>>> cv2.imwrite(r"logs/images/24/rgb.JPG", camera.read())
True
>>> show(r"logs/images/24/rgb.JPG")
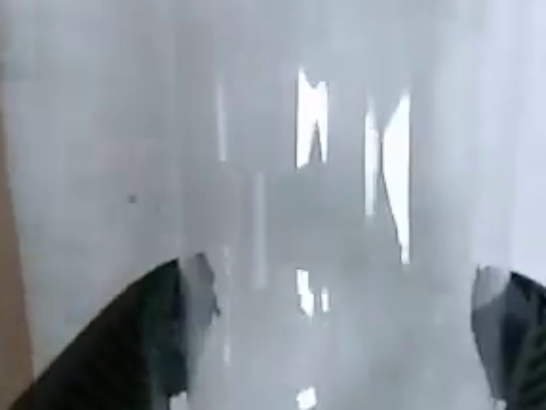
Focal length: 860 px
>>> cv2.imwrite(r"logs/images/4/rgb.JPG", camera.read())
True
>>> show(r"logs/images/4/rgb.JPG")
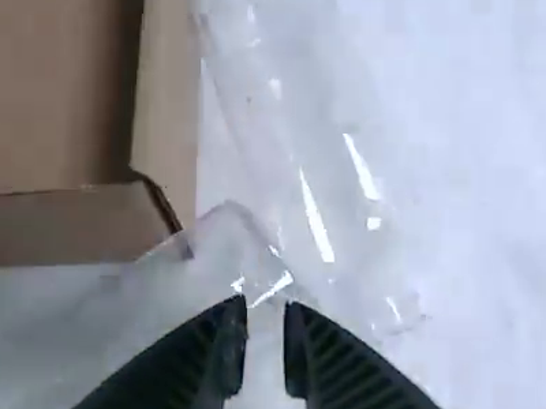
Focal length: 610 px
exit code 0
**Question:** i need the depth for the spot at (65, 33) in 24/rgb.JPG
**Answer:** 0.141 m

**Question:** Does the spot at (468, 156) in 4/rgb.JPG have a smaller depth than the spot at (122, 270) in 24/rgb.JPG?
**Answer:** No

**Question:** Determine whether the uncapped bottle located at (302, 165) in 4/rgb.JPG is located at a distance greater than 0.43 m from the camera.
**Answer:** No

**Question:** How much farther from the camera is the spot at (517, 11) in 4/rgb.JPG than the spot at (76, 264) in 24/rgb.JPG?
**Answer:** 0.073 m

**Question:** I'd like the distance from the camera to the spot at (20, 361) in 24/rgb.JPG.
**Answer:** 0.151 m

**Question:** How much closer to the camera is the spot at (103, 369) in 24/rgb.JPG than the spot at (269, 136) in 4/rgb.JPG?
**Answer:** 0.090 m

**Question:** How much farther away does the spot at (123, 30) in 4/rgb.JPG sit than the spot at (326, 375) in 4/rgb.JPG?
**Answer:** 0.103 m

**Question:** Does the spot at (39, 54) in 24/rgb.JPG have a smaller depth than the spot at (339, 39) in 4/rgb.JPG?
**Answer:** Yes

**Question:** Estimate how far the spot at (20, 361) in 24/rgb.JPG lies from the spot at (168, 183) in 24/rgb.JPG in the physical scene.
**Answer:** 0.040 m

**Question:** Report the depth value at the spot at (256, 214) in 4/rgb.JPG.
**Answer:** 0.194 m

